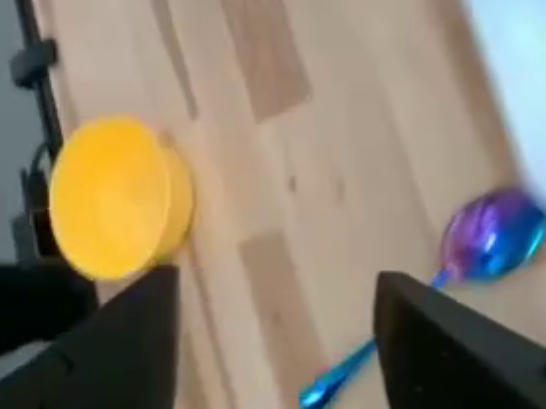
is the spot at pixel (143, 220) behind the spot at pixel (345, 80) depth-wise
Yes or no?
Yes
Give the depth of the spot at pixel (246, 348) relative to the camera.
45.2 cm
Farther one, the spot at pixel (119, 20) or the spot at pixel (335, 236)?
The spot at pixel (119, 20)
